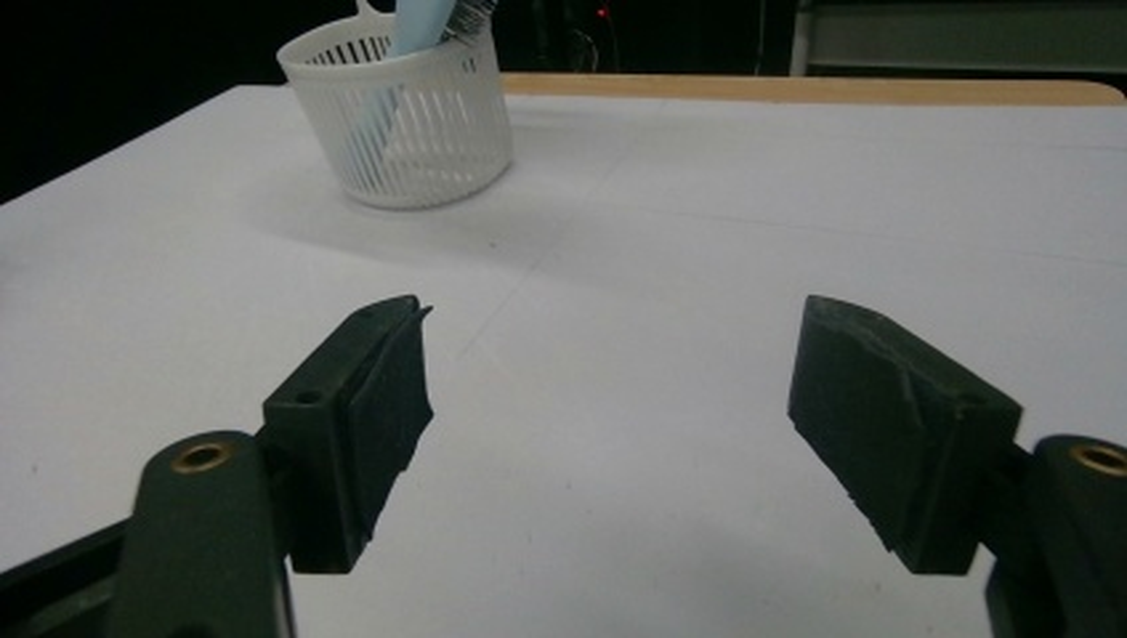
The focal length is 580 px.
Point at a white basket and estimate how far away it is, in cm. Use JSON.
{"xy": [408, 115], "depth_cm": 32.3}
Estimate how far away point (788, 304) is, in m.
0.254
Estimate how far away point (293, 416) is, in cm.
6.7
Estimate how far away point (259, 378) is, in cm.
27.3
